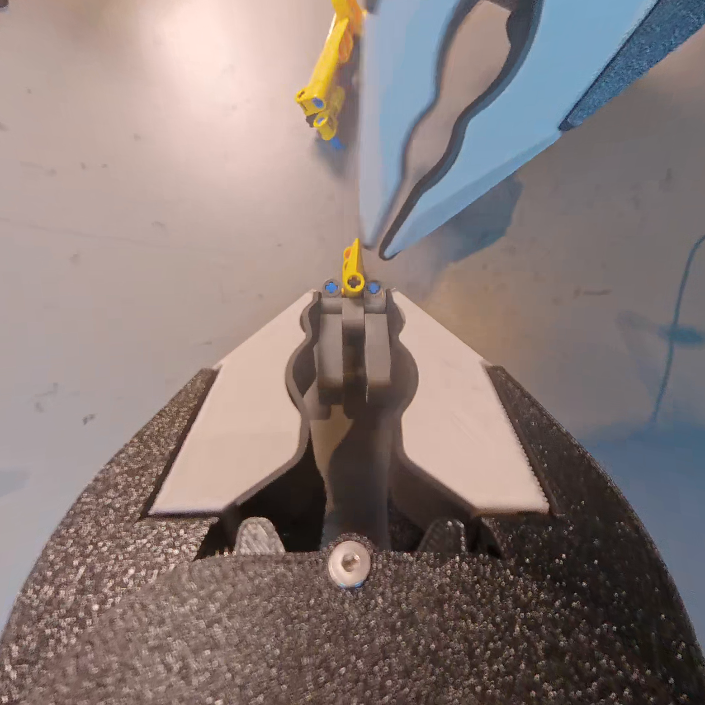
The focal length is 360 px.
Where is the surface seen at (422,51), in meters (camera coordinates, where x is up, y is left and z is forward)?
(0.081, -0.019, 0.092)

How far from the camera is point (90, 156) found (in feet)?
0.549

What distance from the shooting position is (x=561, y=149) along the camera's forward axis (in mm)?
166

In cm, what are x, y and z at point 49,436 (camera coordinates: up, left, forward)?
(-3.2, 11.8, 14.8)

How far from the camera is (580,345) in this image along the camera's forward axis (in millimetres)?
152

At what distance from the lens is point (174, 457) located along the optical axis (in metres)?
0.074

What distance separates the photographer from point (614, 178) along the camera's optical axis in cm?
16.3

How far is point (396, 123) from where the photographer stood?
103mm

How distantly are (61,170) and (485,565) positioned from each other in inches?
8.72

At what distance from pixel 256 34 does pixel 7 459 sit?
22.2 cm

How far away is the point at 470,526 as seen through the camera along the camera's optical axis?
65 mm

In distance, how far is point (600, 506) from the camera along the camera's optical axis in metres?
0.064

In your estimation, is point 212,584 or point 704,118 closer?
point 212,584

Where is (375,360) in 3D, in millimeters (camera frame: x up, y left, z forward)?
(-2, -8, 122)

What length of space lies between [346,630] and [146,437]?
0.178 ft

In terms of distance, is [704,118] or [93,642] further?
[704,118]

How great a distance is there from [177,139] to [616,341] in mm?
218

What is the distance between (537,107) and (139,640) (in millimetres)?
136

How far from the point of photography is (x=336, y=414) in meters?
0.149
